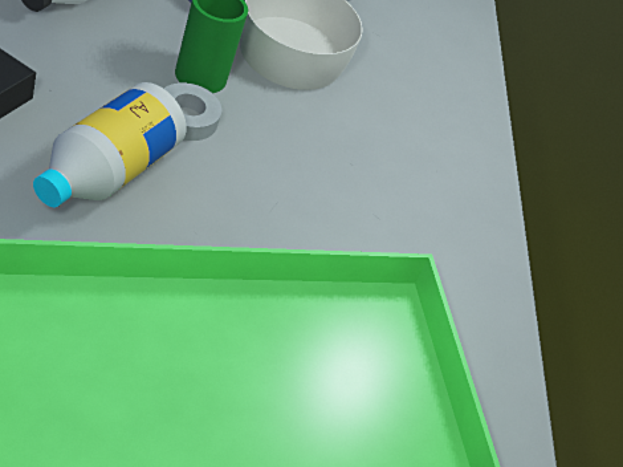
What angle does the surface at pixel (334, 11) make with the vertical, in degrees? 4
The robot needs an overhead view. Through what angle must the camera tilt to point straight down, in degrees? 44
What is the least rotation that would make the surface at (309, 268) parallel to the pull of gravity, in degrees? 0
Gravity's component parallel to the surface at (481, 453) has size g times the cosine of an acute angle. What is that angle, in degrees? 0
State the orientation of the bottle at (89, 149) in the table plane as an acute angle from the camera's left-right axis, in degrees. 57
